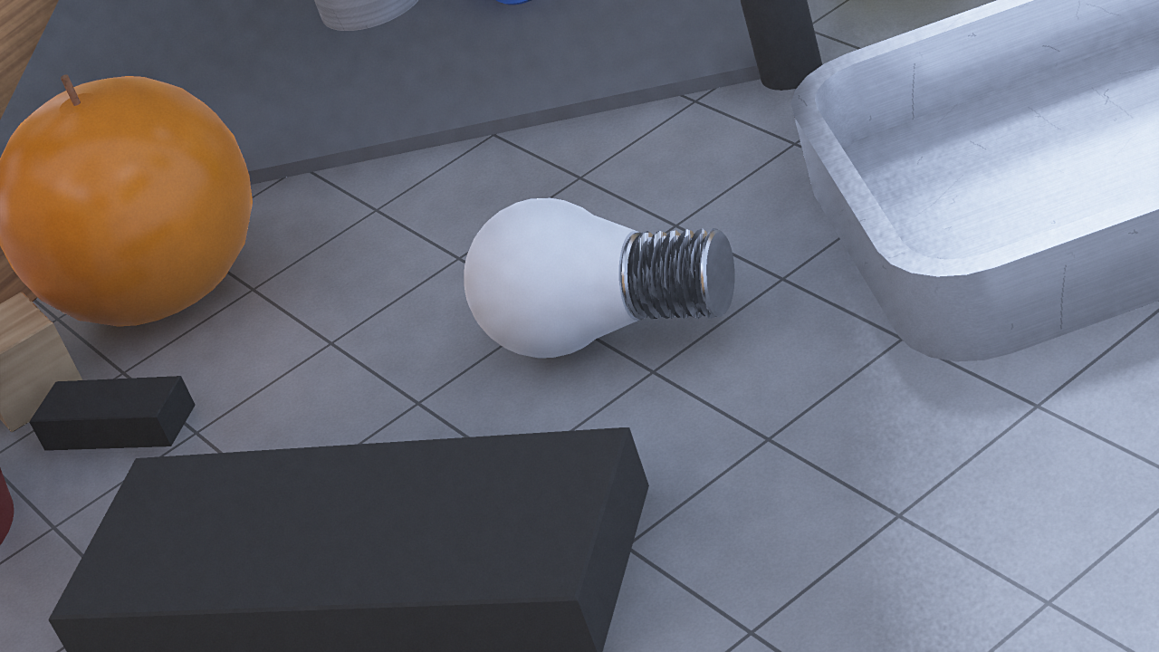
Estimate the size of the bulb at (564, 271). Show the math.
Physical size ≈ 7.7 cm
Opposite edges: (467, 296), (723, 233)
Size in pixels = √((723 − 467)² + (296 − 233)²) = 264 px
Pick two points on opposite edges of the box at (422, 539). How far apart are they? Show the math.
Physical size ≈ 15.2 cm
Opposite edges: (91, 539), (633, 539)
Size in pixels = 633 − 91 = 542 px
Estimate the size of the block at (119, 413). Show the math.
Physical size ≈ 5.0 cm
Opposite edges: (31, 417), (191, 410)
Size in pixels = √((191 − 31)² + (417 − 410)²) = 160 px
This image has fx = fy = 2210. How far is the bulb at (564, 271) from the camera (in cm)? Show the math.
Distance = focal length × physical size ÷ size in pixels = 2210 × 7.7 ÷ 264 = 64.5 cm
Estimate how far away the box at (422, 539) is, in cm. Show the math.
Distance = focal length × physical size ÷ size in pixels = 2210 × 15.2 ÷ 542 = 62.0 cm
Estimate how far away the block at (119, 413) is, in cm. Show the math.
Distance = focal length × physical size ÷ size in pixels = 2210 × 5.0 ÷ 160 = 69.1 cm
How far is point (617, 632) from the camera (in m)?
0.559
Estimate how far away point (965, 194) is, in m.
0.663
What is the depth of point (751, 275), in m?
0.665
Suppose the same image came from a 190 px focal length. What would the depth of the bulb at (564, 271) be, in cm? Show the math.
Distance = focal length × physical size ÷ size in pixels = 190 × 7.7 ÷ 264 = 5.5 cm
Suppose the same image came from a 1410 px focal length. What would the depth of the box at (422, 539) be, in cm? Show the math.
Distance = focal length × physical size ÷ size in pixels = 1410 × 15.2 ÷ 542 = 39.5 cm
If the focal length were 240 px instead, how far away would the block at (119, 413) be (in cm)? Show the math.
Distance = focal length × physical size ÷ size in pixels = 240 × 5.0 ÷ 160 = 7.5 cm
